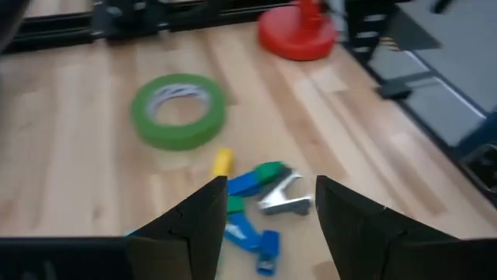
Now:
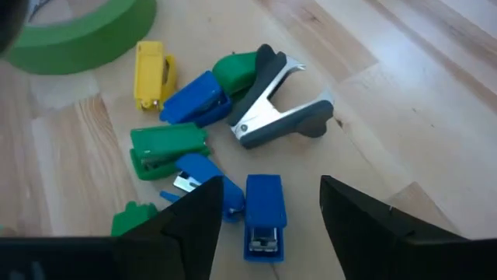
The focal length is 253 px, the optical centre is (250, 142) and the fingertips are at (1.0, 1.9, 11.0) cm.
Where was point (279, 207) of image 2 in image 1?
[278, 249]
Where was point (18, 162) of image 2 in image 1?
[144, 198]
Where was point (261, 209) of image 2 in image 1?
[267, 247]
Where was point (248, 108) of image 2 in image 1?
[269, 193]
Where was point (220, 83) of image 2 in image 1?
[258, 179]
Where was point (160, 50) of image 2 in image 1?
[230, 154]
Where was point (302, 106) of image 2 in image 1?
[296, 200]
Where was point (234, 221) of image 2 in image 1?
[253, 252]
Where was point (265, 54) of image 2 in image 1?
[284, 167]
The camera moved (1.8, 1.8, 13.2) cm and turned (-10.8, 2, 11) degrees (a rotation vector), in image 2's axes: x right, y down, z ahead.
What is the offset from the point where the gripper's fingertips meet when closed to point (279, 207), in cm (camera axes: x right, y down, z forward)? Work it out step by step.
Same point in image 1: (278, 249)
Lens distortion: small, but the shift is too small to rely on once the turn is undone
Depth by eye: about 10.7 cm
Right of the camera = (x - centre x) * depth / focal length = (279 - 250) * 10.7 / 253 = 1.2 cm
Down from the camera = (y - centre y) * depth / focal length = (207 - 142) * 10.7 / 253 = 2.7 cm
Offset = (right, down, depth) - fingertips = (1.2, 2.7, 10.7) - (1.0, 1.9, 11.0) = (0.2, 0.8, -0.3) cm
Between the fingers? yes
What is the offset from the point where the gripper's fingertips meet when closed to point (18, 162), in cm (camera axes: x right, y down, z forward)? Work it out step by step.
Same point in image 1: (144, 198)
Lens distortion: small
With the camera's turn undone = (144, 198) rotated by (10.8, -2, -11) degrees = (145, 170)
Disparity in x = 145 - 18 = 127 px
Pixels from centre = 145 - 250 = -105 px
Depth = (focal length * move right - pixels from centre * move ahead) / disparity = (253 * 1.8 - (-105) * 13.2) / 127 = (455.4 - (-1386)) / 127 = 1841.4 / 127 = 14.5 cm
Right of the camera: about -13.5 cm
Down from the camera: about 1.1 cm
Offset = (right, down, depth) - fingertips = (-13.5, 1.1, 14.5) - (1.0, 1.9, 11.0) = (-14.5, -0.8, 3.5) cm
Between the fingers? no
